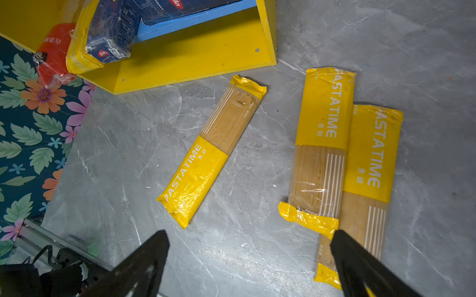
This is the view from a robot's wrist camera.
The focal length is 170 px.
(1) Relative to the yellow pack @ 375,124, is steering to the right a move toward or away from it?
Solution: Toward
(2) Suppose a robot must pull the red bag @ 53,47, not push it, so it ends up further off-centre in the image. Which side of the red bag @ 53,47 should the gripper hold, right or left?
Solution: Left
